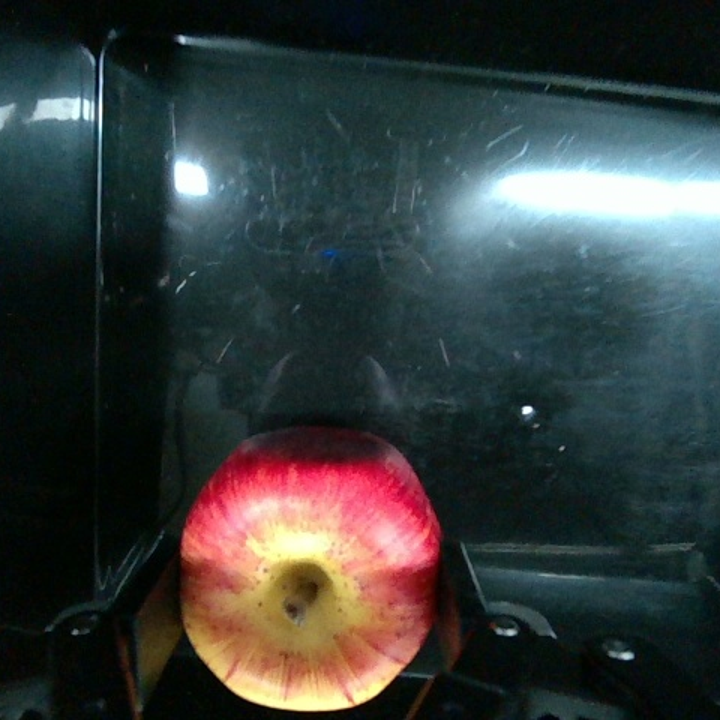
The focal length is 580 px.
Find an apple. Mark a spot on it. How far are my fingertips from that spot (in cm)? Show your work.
Where the fingertips would meet: at (310, 586), depth ≈ 16.4 cm
Apple: at (314, 533), depth ≈ 13.2 cm
Ahead = object depth - fingertip depth = 13.2 - 16.4 = -3.2 cm
Right of the fingertips ≈ 0.3 cm
Down from the fingertips ≈ -2.4 cm
Distance = √(ahead² + right² + down²) = √((-3.2)² + 0.3² + (-2.4)²) = 4.0 cm
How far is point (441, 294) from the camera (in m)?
0.192
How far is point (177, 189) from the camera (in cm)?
18.5
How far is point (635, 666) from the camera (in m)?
0.099
